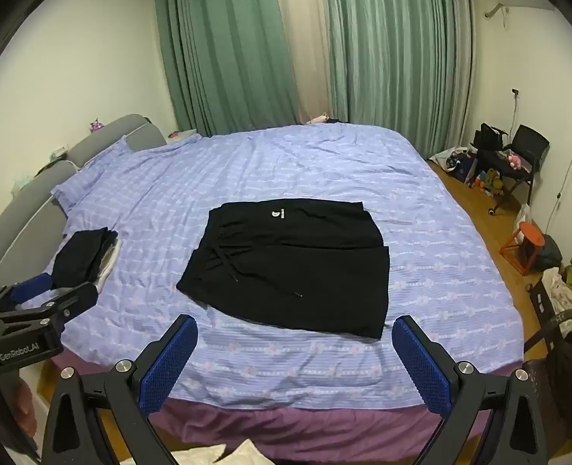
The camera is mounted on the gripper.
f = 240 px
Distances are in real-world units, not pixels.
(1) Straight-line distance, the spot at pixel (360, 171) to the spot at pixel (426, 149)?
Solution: ~1.92 m.
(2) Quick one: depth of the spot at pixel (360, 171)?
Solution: ~0.95 m.
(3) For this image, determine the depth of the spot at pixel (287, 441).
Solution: ~0.31 m.
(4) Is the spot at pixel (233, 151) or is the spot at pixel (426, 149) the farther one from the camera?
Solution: The spot at pixel (426, 149).
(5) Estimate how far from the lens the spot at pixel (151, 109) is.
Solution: ~2.01 m.
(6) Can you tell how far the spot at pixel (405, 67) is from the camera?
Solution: ~1.67 m.
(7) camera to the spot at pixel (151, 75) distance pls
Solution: ~1.88 m.
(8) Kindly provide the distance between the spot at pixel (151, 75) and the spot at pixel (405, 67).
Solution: ~2.66 m.
